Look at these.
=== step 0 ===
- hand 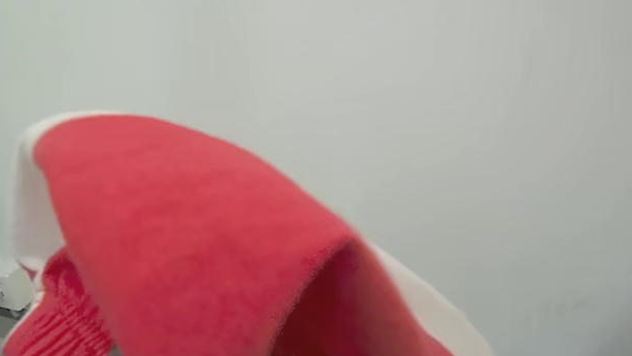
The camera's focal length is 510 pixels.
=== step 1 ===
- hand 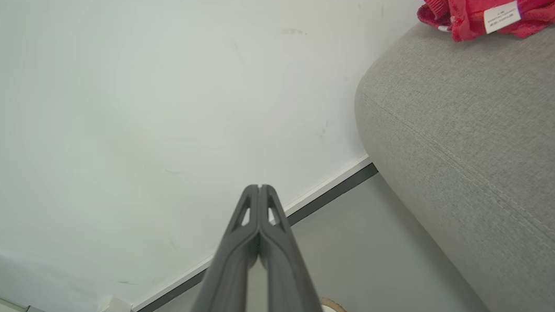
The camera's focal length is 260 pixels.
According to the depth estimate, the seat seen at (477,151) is twenty-three centimetres from the camera.
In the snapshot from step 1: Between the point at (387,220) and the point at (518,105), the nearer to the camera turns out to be the point at (518,105).
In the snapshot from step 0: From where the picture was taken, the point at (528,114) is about fifty-three centimetres away.
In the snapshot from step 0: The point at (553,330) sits sixty-one centimetres from the camera.
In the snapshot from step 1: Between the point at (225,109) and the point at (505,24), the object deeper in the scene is the point at (225,109).
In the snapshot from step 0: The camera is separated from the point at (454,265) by sixty-two centimetres.
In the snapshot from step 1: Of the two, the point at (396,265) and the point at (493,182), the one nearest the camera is the point at (493,182).
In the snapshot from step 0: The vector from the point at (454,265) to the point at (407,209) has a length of eight centimetres.
